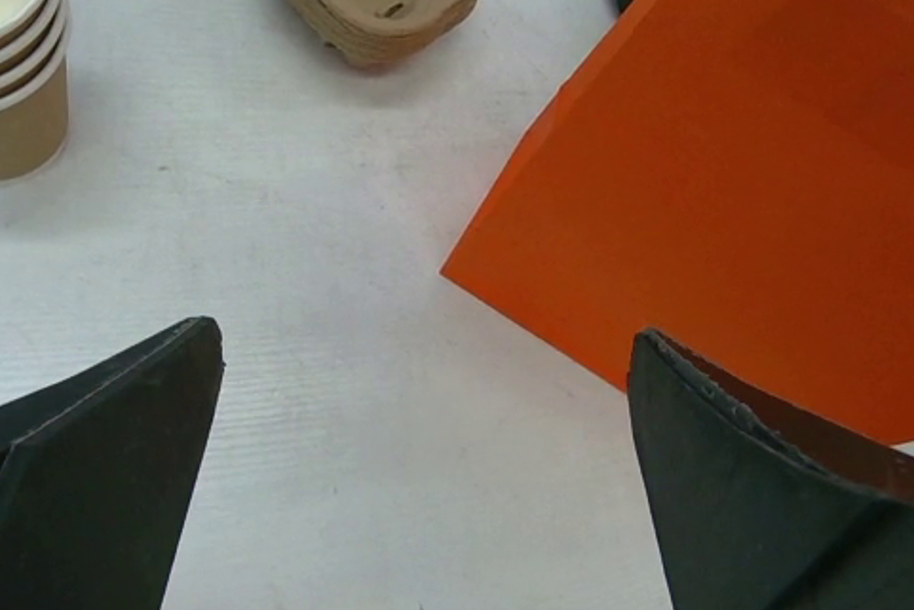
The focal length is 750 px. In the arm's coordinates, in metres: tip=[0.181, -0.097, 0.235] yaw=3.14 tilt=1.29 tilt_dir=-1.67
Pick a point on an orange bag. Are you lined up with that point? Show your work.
Orange bag: pixel (795, 171)
Going straight down, the gripper lands at: (291, 465)
Error right in the picture ≈ 0.122 m
Error up in the picture ≈ 0.070 m
Picture right, in the arm's axes = (cos(yaw), sin(yaw)) = (cos(3.14), sin(3.14)) = (-1.000, 0.002)
Picture up, in the arm's axes = (-sin(yaw), cos(yaw)) = (-0.002, -1.000)
Move = error right × picture right + error up × picture up = 0.122 × (-1.000, 0.002) + 0.070 × (-0.002, -1.000) = (-0.122, -0.070) m
Target = tip + move = (0.181, -0.097) + (-0.122, -0.070) = (0.059, -0.167) m
Length of the move = √((-0.122)² + (-0.070)²) = 0.141 m
Lined up (within 0.02 m)? 0.141 ≥ 0.02, so no
